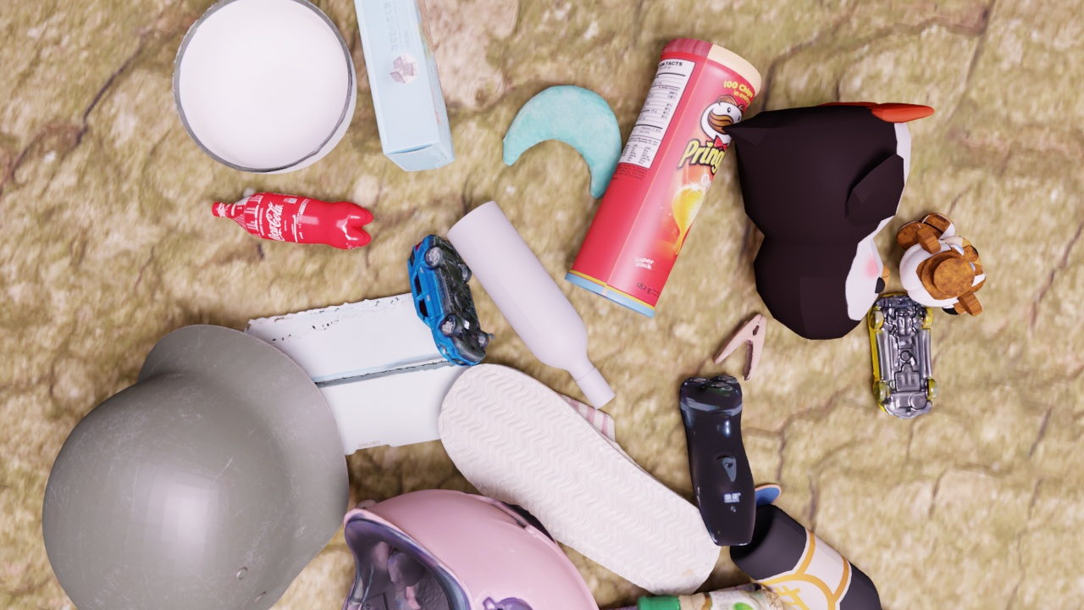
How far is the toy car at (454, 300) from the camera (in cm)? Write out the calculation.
Opposite edges: (427, 236), (467, 365)
Physical size across the view: about 11.4 cm
Apparent size = sqrt((467 - 427)^2 + (365 - 236)^2) = 135 px
Focal length: about 780 px
Distance from the camera = focal length * physical size / apparent size = 780 * 11.4 / 135 = 65.9 cm
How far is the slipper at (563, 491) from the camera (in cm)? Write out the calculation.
Opposite edges: (445, 395), (714, 564)
Physical size across the view: about 27.0 cm
Apparent size = sqrt((714 - 445)^2 + (564 - 395)^2) = 318 px
Distance from the camera = focal length * physical size / apparent size = 780 * 27.0 / 318 = 66.2 cm
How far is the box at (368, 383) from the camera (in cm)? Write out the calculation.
Opposite edges: (249, 321), (439, 436)
Physical size across the view: about 19.5 cm
Apparent size = sqrt((439 - 249)^2 + (436 - 321)^2) = 222 px
Distance from the camera = focal length * physical size / apparent size = 780 * 19.5 / 222 = 68.5 cm
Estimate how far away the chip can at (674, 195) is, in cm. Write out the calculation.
Opposite edges: (720, 47), (609, 299)
Physical size across the view: about 22.9 cm
Apparent size = sqrt((720 - 609)^2 + (299 - 47)^2) = 275 px
Distance from the camera = focal length * physical size / apparent size = 780 * 22.9 / 275 = 65.0 cm
